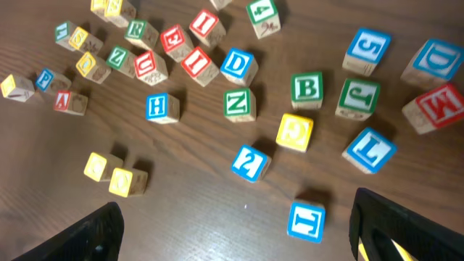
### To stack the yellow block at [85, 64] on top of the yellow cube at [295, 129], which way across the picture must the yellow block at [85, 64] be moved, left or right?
right

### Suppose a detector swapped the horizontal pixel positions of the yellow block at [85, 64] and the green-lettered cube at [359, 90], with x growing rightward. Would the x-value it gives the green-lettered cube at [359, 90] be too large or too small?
too small

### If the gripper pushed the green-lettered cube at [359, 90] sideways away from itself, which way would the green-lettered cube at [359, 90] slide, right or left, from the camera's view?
right

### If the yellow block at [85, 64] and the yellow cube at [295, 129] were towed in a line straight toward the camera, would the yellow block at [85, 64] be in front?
no

